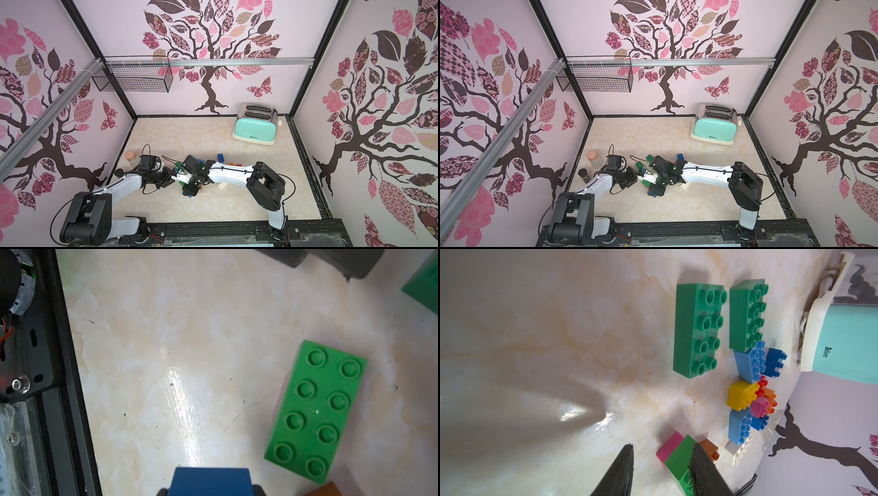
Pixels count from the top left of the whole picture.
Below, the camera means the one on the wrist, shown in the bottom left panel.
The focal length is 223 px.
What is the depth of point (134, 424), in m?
0.19
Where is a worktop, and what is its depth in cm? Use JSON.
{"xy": [176, 319], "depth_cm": 18.2}
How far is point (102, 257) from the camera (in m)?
0.20
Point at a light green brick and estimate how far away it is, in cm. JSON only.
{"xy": [316, 411], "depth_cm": 12.4}
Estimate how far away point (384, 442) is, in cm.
14.2
